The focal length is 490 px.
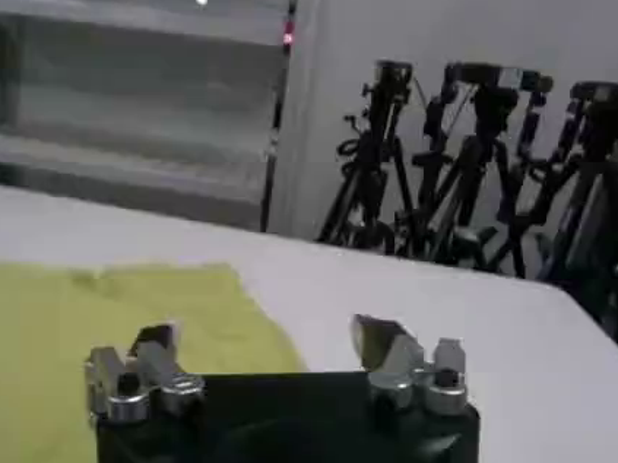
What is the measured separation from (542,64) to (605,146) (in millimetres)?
462

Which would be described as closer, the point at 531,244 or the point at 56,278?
the point at 56,278

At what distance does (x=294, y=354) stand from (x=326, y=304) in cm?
11.0

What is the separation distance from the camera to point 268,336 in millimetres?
442

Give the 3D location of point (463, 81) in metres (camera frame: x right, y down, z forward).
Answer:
(0.363, -0.356, 1.184)

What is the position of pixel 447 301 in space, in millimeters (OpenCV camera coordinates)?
(160, 82, 583)

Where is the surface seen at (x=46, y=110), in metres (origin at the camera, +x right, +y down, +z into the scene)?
(-0.855, -0.394, 1.487)

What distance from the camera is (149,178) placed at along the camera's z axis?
45.42 inches

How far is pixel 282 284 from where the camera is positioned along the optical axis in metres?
0.555

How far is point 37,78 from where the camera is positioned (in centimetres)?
145.7

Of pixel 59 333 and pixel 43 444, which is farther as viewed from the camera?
pixel 59 333

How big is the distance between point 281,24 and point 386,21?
0.577m

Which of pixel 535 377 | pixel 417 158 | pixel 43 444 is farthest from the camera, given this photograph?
pixel 417 158

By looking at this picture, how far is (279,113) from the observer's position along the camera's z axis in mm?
989

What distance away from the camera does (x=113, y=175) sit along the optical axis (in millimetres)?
1163

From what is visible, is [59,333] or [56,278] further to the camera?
[56,278]

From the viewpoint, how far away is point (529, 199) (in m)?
1.576

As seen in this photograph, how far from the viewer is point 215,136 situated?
1489 millimetres

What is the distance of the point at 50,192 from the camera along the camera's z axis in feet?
5.047

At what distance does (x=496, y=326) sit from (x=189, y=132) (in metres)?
1.180

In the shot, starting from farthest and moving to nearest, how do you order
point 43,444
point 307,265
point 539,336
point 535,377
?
1. point 307,265
2. point 539,336
3. point 535,377
4. point 43,444

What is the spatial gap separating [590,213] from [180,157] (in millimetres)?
1076
